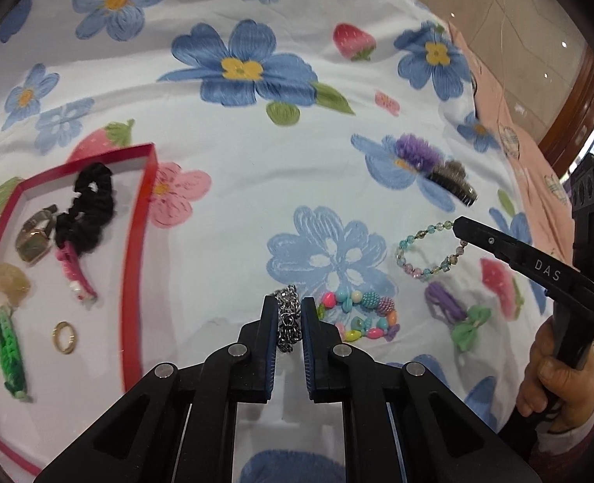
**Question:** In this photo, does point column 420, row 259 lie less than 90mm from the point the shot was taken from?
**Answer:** No.

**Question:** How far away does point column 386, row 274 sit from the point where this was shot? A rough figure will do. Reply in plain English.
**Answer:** It's about 198mm away.

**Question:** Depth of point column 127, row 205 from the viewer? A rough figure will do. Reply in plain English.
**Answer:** About 173mm from the camera.

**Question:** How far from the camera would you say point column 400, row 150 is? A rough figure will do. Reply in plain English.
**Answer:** 330mm from the camera.

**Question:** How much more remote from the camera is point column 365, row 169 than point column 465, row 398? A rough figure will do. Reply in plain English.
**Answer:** Just about 129mm.

